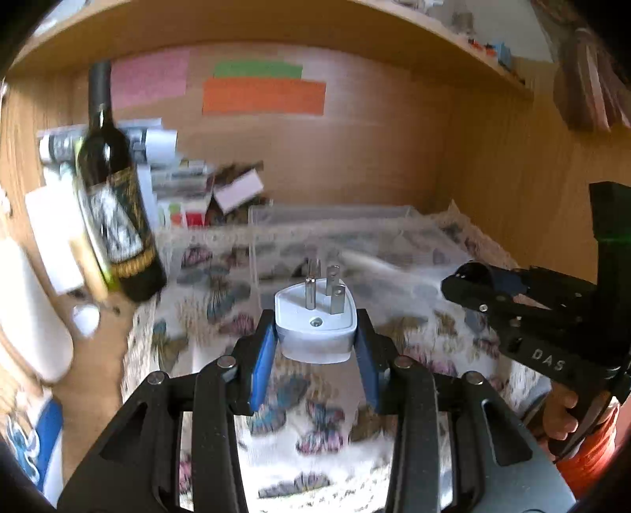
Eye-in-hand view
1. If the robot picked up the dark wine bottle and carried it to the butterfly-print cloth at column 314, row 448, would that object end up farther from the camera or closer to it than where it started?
closer
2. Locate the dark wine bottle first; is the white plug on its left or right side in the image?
right
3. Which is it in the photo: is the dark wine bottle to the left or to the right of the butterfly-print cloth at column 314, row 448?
left
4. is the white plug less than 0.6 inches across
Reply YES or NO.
NO
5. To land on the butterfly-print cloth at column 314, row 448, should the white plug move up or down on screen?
down
